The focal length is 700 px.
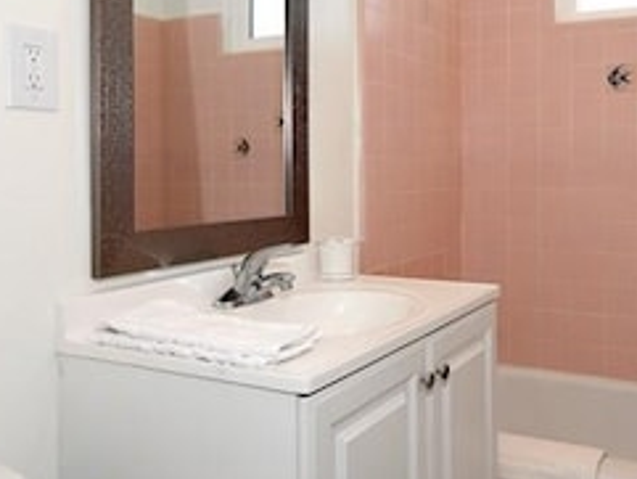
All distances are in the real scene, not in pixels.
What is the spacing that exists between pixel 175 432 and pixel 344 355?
28cm

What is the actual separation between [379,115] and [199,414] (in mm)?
1284

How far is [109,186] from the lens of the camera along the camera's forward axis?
52.0 inches

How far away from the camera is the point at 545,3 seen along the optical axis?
2.48 m

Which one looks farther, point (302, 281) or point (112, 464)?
point (302, 281)

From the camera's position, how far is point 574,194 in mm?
2502

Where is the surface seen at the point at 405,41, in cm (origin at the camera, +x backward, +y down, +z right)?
(-228, -67, 31)

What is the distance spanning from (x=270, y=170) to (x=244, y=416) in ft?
2.62

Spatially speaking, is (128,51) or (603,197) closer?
(128,51)

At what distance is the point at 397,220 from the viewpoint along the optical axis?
2300 mm

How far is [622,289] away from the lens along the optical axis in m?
2.43

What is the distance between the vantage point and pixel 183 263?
1.49m

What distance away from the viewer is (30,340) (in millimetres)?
1237

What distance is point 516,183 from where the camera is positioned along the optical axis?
2.62m

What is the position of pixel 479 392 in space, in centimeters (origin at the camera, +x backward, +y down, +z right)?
(-156, 34, 37)

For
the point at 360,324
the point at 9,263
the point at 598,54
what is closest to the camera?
the point at 9,263

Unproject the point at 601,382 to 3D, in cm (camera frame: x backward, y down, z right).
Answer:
(-247, 52, 105)

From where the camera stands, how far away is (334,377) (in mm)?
1056

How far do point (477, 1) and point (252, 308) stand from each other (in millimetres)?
1687

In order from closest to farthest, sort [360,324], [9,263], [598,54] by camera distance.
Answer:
[9,263] < [360,324] < [598,54]

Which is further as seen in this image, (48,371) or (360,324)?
(360,324)

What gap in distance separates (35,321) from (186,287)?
320mm

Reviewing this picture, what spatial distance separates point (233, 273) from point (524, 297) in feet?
4.69
